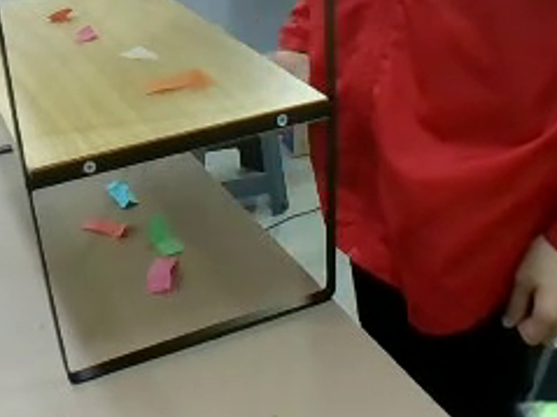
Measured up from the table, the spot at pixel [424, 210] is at 1.9 in.
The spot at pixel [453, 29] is 7.6 in above the table.
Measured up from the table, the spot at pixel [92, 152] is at 6.3 in.
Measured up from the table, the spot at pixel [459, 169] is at 3.4 in.
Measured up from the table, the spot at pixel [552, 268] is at 1.1 in.
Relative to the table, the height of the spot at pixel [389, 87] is 5.1 in.
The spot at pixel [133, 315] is 0.0 in above the table.
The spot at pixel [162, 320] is 0.0 in above the table.
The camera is 14.7 in above the table.
